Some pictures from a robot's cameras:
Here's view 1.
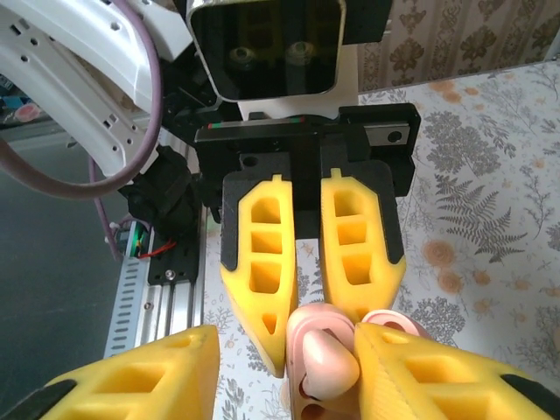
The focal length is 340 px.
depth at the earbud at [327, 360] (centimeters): 9
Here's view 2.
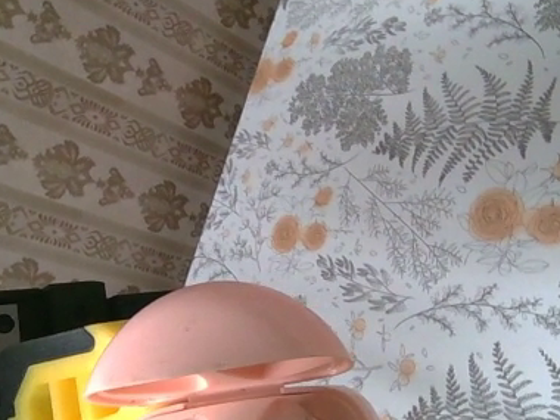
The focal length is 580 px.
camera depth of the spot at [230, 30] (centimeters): 77
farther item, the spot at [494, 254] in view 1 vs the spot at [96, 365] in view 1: spot at [494, 254] in view 1
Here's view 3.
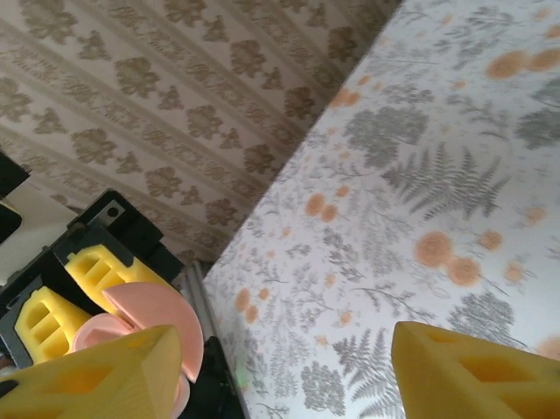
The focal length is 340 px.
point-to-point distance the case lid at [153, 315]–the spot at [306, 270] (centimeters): 39
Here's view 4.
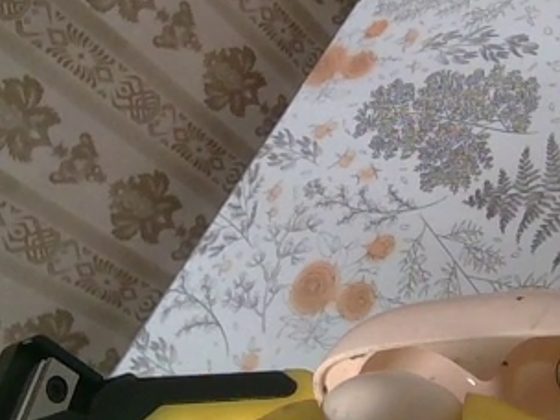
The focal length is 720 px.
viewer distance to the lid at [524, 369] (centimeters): 10
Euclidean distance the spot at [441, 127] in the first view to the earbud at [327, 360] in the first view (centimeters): 59
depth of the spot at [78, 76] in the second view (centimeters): 65
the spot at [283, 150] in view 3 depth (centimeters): 73
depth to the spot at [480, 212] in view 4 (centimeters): 44
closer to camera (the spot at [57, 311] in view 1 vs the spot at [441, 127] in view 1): spot at [57, 311] in view 1
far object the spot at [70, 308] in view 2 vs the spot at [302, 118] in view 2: spot at [302, 118] in view 2
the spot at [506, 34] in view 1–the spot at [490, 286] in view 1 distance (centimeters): 54
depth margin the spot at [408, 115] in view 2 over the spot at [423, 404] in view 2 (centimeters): 9
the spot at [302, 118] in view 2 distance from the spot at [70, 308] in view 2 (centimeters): 47
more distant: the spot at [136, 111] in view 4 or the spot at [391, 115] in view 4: spot at [136, 111] in view 4
